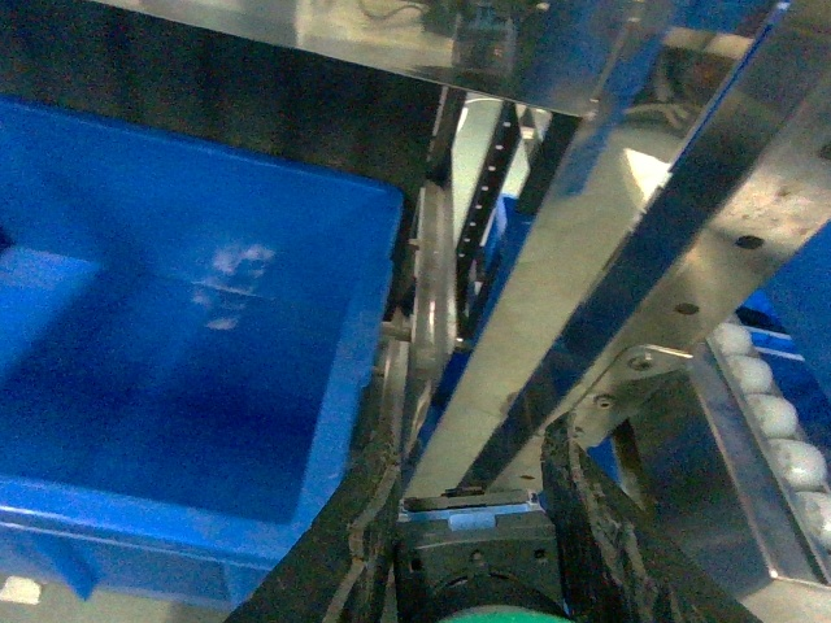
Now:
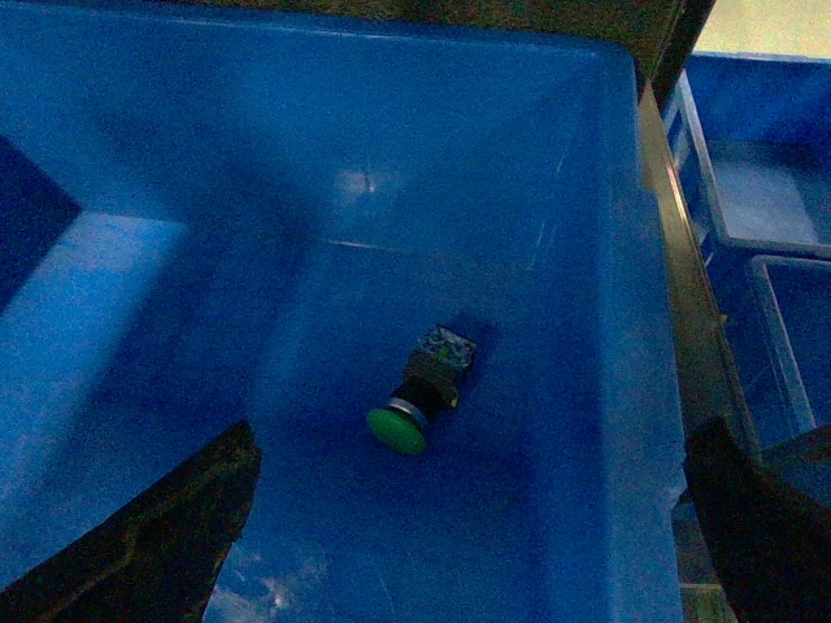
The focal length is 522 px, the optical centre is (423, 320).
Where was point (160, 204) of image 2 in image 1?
[85, 247]
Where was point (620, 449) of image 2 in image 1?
[334, 362]
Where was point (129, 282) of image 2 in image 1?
[50, 300]
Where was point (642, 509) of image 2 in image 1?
[337, 382]
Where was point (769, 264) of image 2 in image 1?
hidden
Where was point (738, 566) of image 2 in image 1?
on the gripper
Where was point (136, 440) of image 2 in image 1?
[46, 407]
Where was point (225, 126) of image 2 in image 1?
[151, 201]
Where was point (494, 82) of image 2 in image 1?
[325, 199]
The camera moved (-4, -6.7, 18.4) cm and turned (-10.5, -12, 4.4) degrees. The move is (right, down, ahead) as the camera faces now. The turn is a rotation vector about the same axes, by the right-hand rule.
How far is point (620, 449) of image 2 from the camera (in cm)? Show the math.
In image 1: (334, 362)
Lens distortion: small
Corrected for the turn = (334, 362) rotated by (10.5, 12, -4.4) degrees = (444, 268)
Shift in y = 268 - 449 = -181 px
Pixels from centre = 268 - 320 = -52 px
Depth = (focal length * move down - pixels from centre * move ahead) / shift = (522 * (-6.7) - (-52) * 18.4) / (-181) = (-3497.4 - (-956.8)) / (-181) = -2540.6 / (-181) = 14.0 cm
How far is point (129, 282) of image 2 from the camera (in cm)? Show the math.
In image 1: (50, 300)
Lens distortion: small
Corrected for the turn = (50, 300) rotated by (10.5, 12, -4.4) degrees = (187, 232)
Shift in x = 187 - 129 = 58 px
Pixels from centre = 187 - 423 = -236 px
Depth = (focal length * move right - pixels from centre * move ahead) / shift = (522 * (-4) - (-236) * 18.4) / 58 = (-2088 - (-4342.4)) / 58 = 2254.4 / 58 = 38.9 cm
